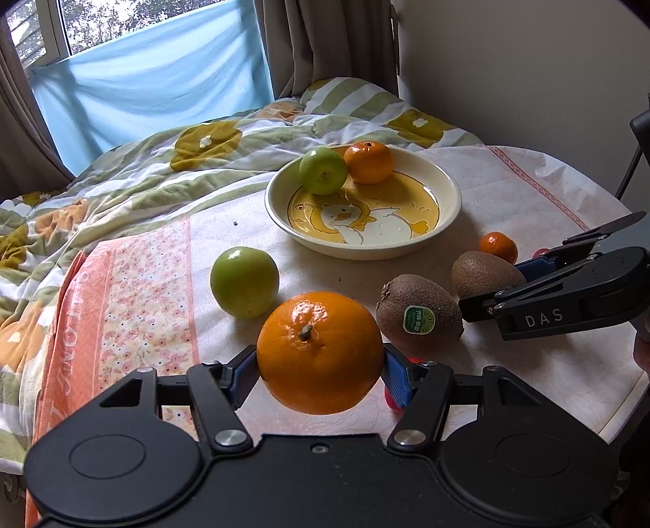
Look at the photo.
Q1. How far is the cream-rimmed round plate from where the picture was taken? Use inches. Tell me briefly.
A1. Close to 11.7 inches.

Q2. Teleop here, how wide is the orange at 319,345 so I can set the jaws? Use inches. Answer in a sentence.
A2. I'd put it at 2.2 inches.

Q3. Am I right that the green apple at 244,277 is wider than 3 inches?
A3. no

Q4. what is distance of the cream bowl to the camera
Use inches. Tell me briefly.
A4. 12.1 inches.

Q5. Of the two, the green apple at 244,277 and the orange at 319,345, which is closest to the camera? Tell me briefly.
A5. The orange, it seems.

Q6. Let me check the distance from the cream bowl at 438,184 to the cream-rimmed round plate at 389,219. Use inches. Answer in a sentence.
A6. That's roughly 3.1 inches.

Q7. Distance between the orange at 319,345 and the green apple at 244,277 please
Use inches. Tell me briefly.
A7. Straight line: 4.5 inches.

